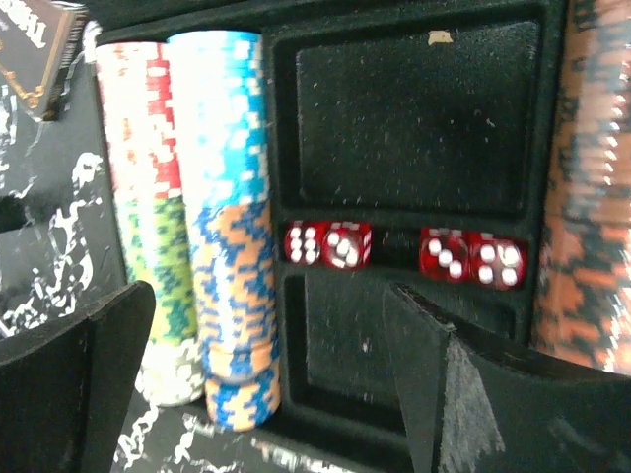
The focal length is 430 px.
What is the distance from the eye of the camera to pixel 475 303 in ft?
0.583

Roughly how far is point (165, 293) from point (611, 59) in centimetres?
18.8

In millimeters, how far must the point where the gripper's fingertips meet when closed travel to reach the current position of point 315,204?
58

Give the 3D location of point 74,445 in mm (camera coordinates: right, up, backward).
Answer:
(-54, -47, -91)

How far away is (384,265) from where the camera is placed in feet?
0.595

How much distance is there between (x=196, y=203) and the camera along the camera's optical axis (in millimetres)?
177

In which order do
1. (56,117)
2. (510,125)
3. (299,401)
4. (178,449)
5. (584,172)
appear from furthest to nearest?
(178,449), (56,117), (299,401), (510,125), (584,172)

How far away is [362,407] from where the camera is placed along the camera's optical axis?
20.8 centimetres

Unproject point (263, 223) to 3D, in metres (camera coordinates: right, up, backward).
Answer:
(-0.023, 0.006, -0.184)

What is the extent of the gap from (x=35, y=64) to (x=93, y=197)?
88 mm

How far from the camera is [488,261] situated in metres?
0.154

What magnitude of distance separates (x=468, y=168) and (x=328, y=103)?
0.208 ft

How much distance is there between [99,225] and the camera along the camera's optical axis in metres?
0.279

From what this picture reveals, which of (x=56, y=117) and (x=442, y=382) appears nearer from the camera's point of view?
(x=442, y=382)

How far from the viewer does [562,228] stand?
130mm

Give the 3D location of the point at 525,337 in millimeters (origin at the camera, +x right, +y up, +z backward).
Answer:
(73, -35, -153)

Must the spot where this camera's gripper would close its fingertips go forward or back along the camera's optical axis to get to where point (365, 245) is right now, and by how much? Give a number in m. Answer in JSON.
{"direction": "forward", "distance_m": 0.027}

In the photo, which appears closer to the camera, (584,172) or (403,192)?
(584,172)

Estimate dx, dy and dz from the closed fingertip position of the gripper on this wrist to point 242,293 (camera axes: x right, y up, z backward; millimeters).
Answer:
(-14, -6, -36)

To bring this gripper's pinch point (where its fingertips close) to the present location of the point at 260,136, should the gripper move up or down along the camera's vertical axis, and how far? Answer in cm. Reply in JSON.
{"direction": "up", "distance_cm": 6.0}

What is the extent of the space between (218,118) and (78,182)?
16.6 centimetres

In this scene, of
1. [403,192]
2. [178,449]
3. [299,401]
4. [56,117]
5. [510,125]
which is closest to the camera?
[510,125]

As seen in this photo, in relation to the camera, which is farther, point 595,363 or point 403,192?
point 403,192

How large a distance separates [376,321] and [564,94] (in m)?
0.117

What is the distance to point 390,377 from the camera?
20.3 cm

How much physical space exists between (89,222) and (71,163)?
0.041 meters

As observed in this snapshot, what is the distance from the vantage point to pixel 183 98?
167 millimetres
